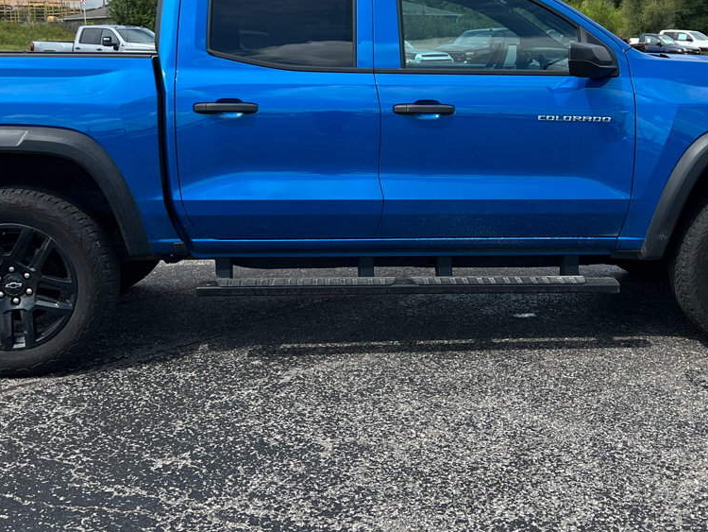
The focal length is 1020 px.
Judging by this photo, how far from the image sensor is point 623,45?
4.81m

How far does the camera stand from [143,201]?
4.70m

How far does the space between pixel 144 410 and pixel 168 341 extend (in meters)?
1.01

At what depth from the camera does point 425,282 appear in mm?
4853

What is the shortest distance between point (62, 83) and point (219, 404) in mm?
1607

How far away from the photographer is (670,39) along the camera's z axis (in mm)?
49823

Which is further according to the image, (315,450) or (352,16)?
(352,16)

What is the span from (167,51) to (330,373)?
167 cm

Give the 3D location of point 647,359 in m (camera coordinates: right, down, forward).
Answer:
(1.42, 0.45, 4.90)

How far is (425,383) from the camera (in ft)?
15.2

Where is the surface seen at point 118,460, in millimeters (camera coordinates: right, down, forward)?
(-869, 716, 3903)

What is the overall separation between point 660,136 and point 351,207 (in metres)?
1.49

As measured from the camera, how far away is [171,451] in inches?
156

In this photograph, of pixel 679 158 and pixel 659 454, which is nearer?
pixel 659 454

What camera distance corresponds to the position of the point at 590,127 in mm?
4690

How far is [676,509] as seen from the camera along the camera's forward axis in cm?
336

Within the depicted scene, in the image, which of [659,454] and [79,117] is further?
[79,117]

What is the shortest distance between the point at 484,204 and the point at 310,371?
113 cm

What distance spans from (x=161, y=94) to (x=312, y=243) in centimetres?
97

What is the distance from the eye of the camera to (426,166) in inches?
185

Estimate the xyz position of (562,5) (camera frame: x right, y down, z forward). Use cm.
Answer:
(101, -126, 480)
